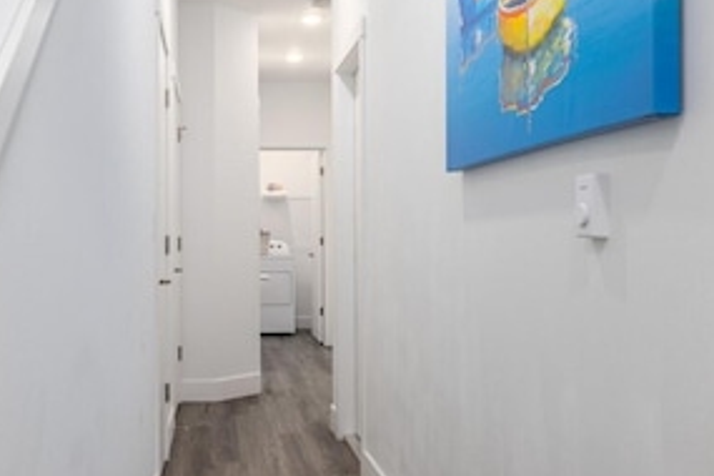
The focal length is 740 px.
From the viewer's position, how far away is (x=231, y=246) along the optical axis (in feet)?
16.6

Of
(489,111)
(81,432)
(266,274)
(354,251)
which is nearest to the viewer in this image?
(81,432)

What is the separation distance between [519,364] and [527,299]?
6.3 inches

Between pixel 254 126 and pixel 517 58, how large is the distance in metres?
3.72

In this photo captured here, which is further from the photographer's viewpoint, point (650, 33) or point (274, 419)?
point (274, 419)

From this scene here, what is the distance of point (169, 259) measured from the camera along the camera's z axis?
12.5 feet

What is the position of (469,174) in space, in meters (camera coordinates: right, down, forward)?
(0.29, -0.18, 2.12)

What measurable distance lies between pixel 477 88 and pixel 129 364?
48.5 inches

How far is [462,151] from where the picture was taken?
2.07 m

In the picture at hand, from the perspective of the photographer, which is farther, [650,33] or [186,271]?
[186,271]

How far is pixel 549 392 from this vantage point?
5.43ft

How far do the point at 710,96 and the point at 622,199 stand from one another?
10.5 inches

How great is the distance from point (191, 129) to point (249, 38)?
856 millimetres

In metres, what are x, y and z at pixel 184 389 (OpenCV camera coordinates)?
(-1.19, 1.03, 4.90)

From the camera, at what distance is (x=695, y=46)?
1194 mm

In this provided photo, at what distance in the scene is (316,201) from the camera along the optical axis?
9385 mm

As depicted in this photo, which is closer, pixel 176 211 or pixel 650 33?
pixel 650 33

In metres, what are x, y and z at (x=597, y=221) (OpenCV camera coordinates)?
(0.42, -0.03, 1.44)

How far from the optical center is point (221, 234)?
503 cm

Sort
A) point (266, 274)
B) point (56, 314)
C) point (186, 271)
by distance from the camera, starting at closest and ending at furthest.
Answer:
point (56, 314) < point (186, 271) < point (266, 274)

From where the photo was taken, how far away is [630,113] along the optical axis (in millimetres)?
1281

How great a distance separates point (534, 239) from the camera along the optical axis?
5.65ft

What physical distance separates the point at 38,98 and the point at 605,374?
1094 millimetres
